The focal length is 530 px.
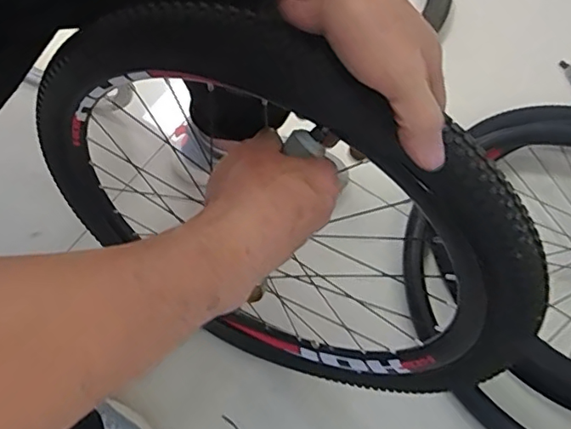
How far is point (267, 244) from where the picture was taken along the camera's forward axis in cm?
29.7

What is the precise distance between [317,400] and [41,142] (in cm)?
49.9

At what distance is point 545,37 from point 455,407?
83.9 cm

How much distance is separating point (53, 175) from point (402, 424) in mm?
563

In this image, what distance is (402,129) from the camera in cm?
32.6

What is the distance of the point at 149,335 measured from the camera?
0.771ft

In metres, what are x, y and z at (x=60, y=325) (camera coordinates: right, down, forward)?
(-0.092, 0.045, 0.207)

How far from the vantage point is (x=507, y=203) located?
14.91 inches

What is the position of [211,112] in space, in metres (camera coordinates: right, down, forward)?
(-0.110, -0.147, 0.744)

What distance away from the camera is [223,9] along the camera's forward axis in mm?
366

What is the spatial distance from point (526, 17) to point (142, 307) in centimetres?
128.1

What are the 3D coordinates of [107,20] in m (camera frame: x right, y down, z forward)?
(-0.148, -0.160, 0.409)

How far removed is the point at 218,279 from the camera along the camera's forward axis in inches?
10.44

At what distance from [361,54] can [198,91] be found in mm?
457

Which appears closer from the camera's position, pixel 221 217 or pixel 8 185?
pixel 221 217

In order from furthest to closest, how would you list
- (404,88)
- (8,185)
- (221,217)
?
(8,185) → (404,88) → (221,217)

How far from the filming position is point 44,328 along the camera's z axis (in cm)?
20.3

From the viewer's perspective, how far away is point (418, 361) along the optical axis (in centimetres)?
58.6

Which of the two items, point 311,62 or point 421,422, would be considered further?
point 421,422

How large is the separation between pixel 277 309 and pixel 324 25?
450 millimetres

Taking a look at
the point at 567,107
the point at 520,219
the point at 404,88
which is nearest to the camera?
the point at 404,88

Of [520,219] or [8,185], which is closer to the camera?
[520,219]

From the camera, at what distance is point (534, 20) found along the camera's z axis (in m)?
1.256
